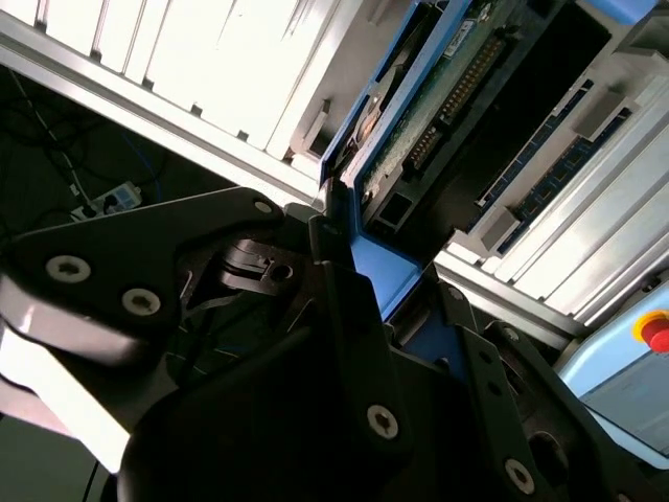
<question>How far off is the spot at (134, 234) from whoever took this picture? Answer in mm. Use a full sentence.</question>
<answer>Relative to the camera, the spot at (134, 234) sits at a depth of 80 millimetres.</answer>
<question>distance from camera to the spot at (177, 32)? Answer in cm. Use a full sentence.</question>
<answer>The camera is separated from the spot at (177, 32) by 29.6 centimetres.</answer>
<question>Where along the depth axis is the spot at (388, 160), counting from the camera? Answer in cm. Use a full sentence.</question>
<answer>The spot at (388, 160) is at a depth of 13.8 centimetres.</answer>
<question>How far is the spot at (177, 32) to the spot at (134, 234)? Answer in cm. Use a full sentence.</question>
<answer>From the spot at (177, 32) to the spot at (134, 234) it is 27.5 centimetres.</answer>
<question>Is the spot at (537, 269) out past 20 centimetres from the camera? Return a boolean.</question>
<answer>True</answer>
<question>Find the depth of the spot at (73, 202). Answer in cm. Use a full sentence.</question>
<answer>The spot at (73, 202) is at a depth of 126.9 centimetres.</answer>
